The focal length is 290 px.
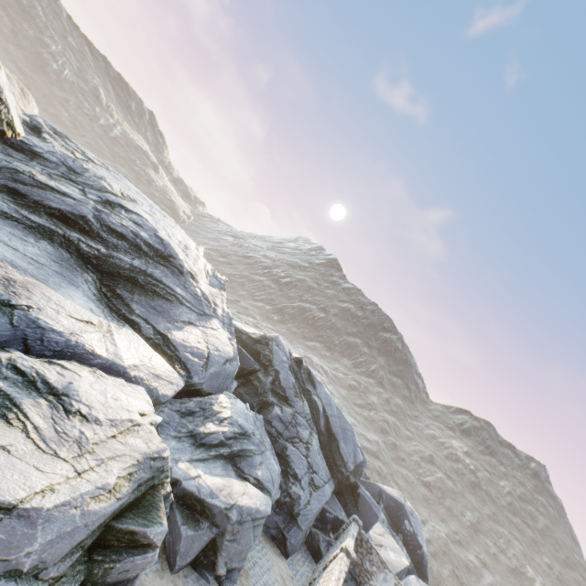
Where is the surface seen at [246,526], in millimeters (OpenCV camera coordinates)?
(-1682, 8475, 10656)

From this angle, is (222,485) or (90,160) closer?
(222,485)

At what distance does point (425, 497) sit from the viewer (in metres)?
52.9

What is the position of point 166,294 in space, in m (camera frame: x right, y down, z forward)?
(-6.14, 0.07, 14.18)

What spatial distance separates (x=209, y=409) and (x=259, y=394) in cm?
642

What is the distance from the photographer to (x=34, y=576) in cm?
410

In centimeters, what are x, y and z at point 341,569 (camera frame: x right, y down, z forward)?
(185, 1061, 1127)

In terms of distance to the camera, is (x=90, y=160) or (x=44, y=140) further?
(x=90, y=160)

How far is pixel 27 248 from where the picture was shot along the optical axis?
9445 mm

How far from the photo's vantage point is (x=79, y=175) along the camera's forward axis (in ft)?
45.7

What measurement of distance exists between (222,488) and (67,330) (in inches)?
300

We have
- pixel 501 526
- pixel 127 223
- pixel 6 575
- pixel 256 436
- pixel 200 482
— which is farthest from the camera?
pixel 501 526

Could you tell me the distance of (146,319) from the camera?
1223 centimetres

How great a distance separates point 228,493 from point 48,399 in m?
7.38

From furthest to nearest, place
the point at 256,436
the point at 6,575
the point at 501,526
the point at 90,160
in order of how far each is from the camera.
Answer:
the point at 501,526, the point at 90,160, the point at 256,436, the point at 6,575

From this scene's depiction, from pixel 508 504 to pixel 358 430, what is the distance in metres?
57.2

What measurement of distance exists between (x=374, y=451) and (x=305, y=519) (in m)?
39.2

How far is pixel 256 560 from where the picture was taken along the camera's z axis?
12.7 metres

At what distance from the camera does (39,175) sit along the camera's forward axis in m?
11.5

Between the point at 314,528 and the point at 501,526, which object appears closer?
the point at 314,528

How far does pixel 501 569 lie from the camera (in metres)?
49.4

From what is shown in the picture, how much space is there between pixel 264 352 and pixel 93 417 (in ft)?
52.1

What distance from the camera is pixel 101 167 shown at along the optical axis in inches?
693
